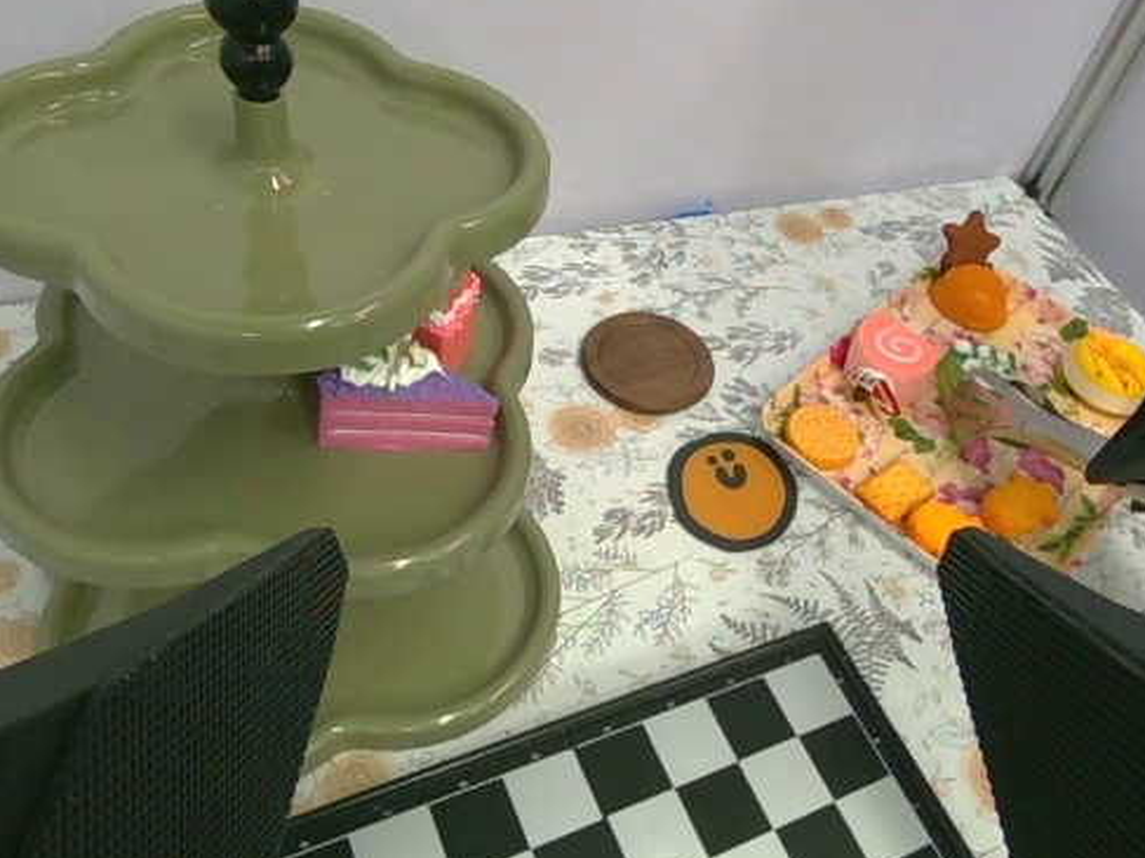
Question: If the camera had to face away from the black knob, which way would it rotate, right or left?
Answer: Right

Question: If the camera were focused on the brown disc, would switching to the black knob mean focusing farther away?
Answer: No

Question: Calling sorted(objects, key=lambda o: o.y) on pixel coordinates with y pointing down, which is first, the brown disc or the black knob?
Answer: The black knob

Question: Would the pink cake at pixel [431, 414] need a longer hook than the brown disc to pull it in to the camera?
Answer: No

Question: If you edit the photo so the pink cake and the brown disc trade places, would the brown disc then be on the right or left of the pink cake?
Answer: Left

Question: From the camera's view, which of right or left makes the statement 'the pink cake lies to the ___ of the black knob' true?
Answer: Right

